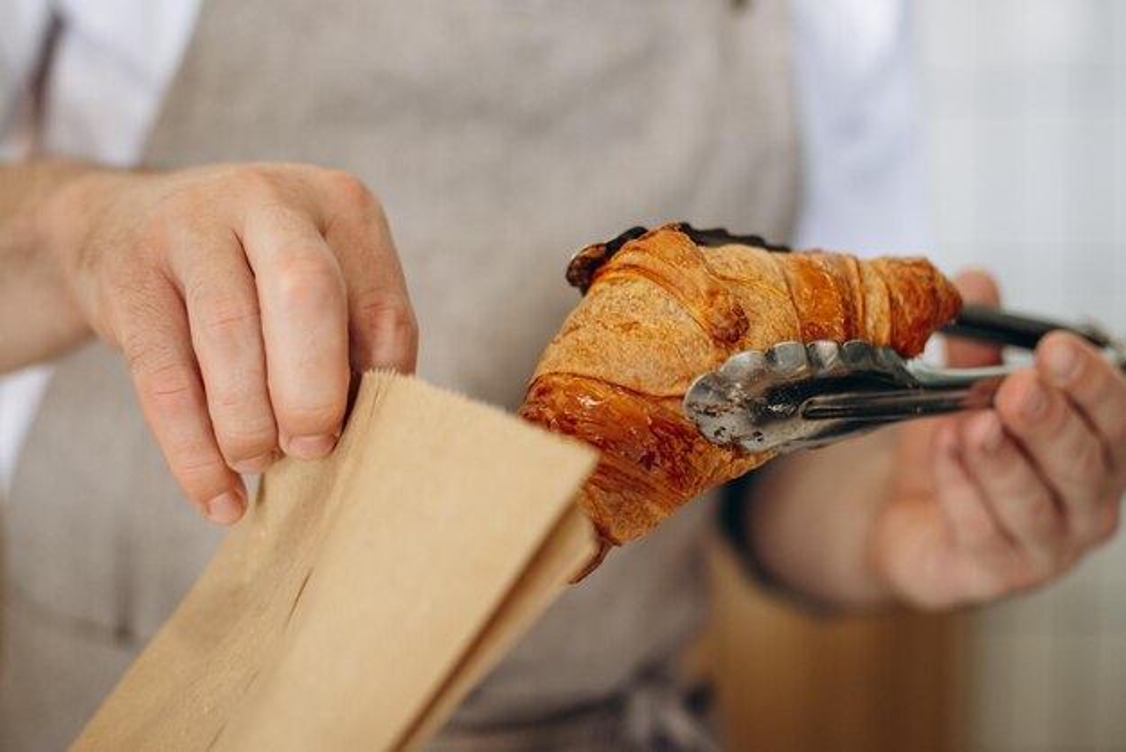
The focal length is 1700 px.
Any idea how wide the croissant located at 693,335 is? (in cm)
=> 8.0 centimeters
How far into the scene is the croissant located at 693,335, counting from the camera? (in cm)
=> 51.5 centimeters
